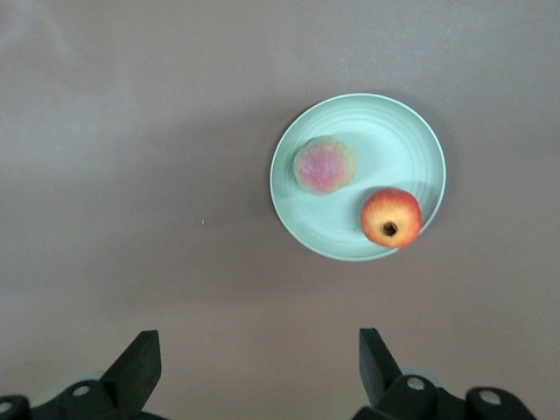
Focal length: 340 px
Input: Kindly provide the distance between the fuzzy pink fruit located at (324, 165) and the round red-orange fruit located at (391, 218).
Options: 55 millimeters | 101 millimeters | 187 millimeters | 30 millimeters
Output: 101 millimeters
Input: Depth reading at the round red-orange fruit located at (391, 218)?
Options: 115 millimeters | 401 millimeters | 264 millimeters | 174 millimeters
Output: 401 millimeters
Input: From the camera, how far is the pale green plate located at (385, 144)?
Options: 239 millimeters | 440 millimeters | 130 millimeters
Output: 440 millimeters
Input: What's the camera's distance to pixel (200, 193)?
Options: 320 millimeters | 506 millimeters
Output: 506 millimeters
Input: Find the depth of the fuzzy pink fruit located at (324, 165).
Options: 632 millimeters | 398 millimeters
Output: 398 millimeters
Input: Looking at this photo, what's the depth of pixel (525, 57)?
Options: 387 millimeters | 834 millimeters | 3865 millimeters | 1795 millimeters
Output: 387 millimeters
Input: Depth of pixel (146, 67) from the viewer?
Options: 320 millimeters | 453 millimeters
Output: 453 millimeters
